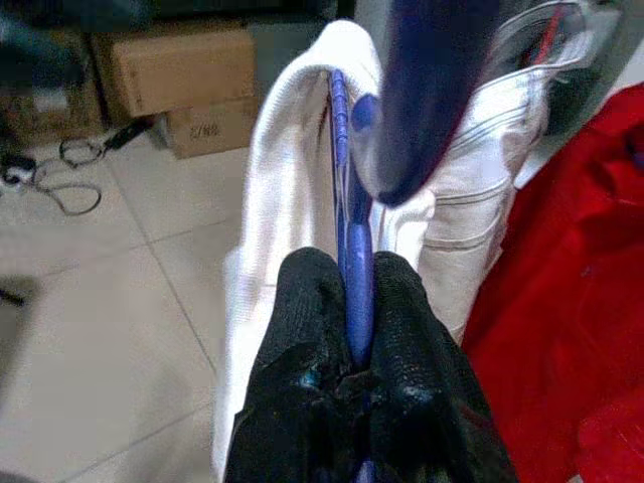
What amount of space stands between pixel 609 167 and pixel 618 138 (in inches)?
1.16

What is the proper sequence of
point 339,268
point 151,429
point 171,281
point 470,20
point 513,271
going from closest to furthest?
point 470,20 < point 339,268 < point 513,271 < point 151,429 < point 171,281

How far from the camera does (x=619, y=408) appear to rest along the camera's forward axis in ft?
1.062

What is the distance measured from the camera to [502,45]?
481mm

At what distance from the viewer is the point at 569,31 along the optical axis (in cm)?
40.8

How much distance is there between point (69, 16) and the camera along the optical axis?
0.669 ft

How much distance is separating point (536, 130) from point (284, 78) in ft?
1.060

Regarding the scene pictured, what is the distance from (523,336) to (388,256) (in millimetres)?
459

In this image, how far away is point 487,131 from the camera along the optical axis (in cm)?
33.0

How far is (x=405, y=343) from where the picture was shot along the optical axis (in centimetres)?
6.5

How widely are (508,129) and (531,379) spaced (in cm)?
27.9

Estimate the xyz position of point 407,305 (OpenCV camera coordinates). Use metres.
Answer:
(0.016, 0.012, 0.073)

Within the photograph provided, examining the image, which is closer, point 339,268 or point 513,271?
point 339,268

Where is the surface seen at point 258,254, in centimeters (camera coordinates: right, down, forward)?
(-2.6, 0.7, 17.2)

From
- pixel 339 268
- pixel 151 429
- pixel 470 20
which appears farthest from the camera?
pixel 151 429

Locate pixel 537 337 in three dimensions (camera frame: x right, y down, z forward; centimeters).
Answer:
(24.2, 11.1, 45.2)

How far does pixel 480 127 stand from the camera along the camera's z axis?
1.076 ft

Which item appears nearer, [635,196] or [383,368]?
[383,368]

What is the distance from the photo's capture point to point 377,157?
5.9 cm

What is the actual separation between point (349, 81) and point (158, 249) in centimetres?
122.2

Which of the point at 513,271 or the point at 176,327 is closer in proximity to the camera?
the point at 513,271

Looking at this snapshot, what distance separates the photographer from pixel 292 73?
0.151m

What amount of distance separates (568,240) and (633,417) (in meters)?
0.182
